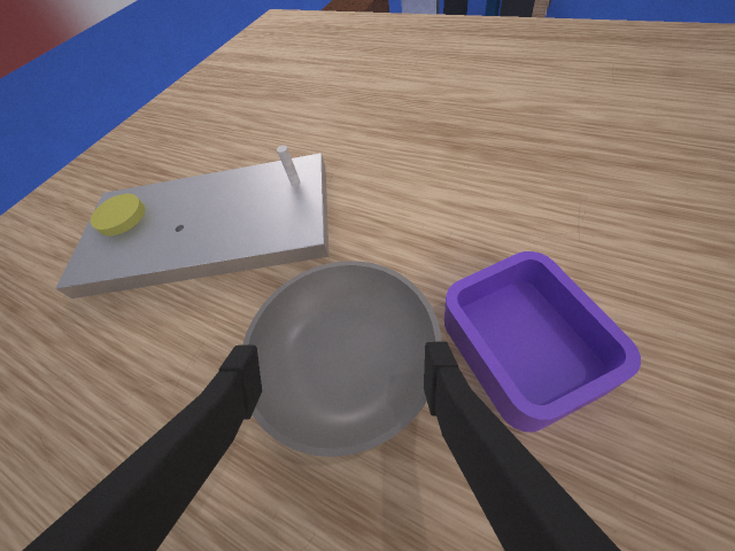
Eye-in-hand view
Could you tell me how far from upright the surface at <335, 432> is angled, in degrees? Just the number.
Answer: 47
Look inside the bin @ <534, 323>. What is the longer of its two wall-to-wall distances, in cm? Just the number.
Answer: 6.1
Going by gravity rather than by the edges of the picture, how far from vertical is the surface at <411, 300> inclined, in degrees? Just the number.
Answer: 34
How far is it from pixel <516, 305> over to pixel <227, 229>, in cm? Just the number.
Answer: 18.6
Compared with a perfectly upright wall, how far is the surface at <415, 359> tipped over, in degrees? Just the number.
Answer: 50
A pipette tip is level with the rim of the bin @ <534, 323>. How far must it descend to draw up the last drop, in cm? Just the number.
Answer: 2.0
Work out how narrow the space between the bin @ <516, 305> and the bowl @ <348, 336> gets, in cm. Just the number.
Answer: 0.6
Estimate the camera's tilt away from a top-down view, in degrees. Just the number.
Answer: 35
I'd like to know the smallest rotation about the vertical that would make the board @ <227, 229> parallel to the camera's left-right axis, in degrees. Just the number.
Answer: 5
